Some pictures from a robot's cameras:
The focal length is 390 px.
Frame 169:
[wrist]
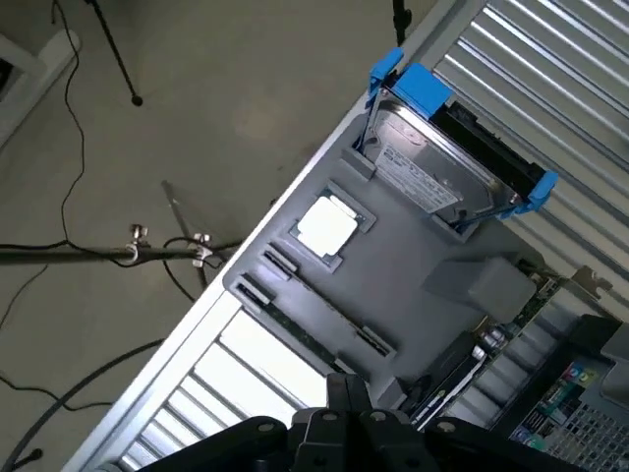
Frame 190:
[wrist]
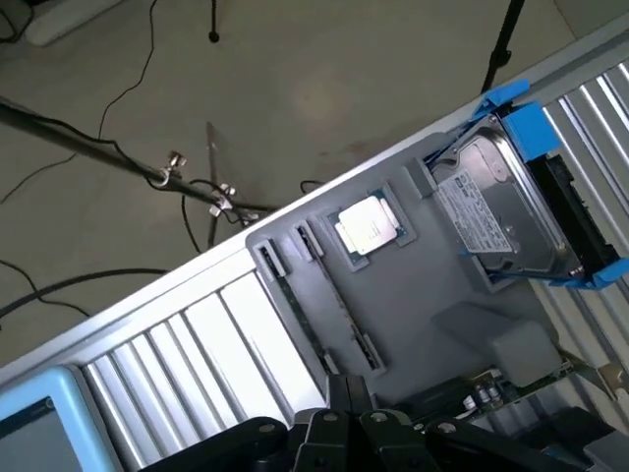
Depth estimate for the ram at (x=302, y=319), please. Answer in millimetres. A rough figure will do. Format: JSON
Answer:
{"result_mm": 332}
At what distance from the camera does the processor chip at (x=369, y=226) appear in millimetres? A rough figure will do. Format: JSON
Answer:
{"result_mm": 335}
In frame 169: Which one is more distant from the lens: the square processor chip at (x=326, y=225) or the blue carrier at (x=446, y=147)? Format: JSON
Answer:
{"result": "square processor chip"}
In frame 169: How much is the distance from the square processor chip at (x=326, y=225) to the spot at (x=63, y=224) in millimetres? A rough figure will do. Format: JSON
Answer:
{"result_mm": 1240}
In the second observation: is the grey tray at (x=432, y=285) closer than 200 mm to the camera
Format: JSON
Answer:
{"result": false}
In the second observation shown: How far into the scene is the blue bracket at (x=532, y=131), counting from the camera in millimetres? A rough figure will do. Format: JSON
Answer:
{"result_mm": 195}
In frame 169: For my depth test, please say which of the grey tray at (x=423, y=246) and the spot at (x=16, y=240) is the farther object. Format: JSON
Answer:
{"result": "spot at (x=16, y=240)"}
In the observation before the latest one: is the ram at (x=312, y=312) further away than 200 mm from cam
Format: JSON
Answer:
{"result": true}
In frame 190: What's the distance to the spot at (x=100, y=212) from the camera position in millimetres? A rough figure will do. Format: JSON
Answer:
{"result_mm": 1247}
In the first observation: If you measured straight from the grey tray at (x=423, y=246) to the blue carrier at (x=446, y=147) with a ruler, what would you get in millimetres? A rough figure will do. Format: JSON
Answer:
{"result_mm": 154}
